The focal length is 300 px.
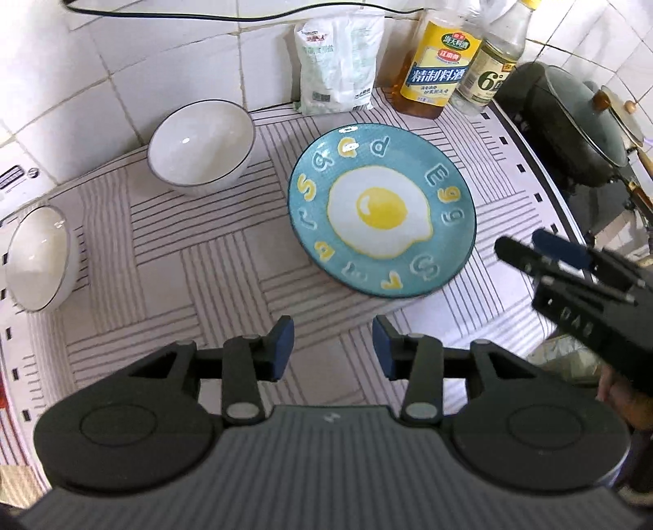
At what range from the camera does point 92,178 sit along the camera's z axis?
0.980 feet

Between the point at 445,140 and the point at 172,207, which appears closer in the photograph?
the point at 172,207

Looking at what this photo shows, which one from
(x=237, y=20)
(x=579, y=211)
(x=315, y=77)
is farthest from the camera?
(x=579, y=211)

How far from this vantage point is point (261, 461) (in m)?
0.046

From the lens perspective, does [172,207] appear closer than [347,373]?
No

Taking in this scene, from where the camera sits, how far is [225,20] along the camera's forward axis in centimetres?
23.5

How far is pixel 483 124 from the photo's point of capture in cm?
43.5

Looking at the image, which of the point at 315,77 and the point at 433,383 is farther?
the point at 315,77

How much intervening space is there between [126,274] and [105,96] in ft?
0.677

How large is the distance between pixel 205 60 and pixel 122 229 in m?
0.216

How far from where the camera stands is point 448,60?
306 millimetres

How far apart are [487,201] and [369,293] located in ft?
0.797

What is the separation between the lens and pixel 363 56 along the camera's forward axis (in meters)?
0.304

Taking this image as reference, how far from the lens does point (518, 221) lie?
14.93 inches

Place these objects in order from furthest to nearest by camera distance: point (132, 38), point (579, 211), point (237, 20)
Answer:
point (579, 211) → point (237, 20) → point (132, 38)

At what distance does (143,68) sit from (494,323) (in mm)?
496

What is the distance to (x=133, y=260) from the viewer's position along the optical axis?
0.942 ft

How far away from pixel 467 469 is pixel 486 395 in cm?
2.4

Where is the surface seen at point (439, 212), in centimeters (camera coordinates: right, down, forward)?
(12.2, -4.6, 32.4)

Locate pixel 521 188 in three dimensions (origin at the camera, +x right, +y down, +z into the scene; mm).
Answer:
(298, -101, 402)

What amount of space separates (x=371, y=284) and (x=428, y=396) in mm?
211

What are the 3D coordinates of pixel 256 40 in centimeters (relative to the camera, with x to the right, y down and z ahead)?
(-8.4, -24.0, 27.7)

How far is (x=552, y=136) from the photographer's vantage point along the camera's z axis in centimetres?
41.6
